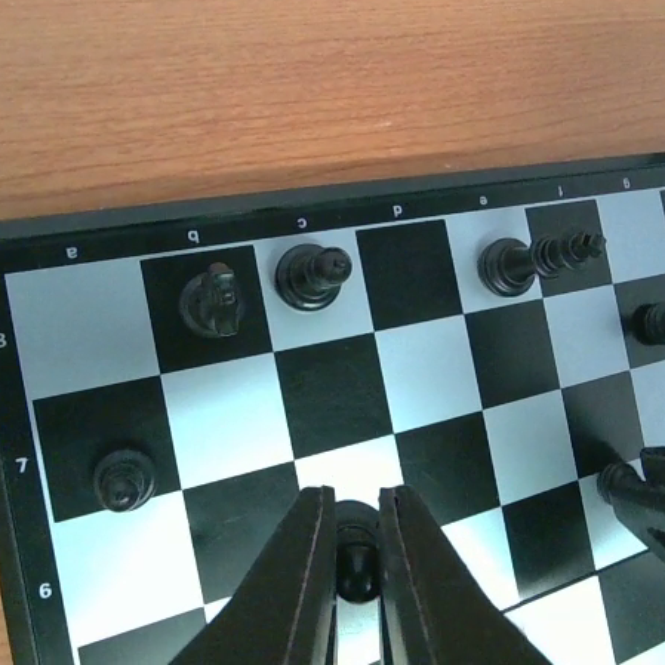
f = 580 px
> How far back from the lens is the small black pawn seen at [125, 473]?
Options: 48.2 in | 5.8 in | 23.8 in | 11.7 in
5.8 in
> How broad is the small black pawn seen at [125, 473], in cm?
1.5 cm
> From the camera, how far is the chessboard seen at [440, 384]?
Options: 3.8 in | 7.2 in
7.2 in
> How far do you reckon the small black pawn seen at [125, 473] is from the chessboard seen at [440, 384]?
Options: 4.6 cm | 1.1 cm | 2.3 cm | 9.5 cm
9.5 cm
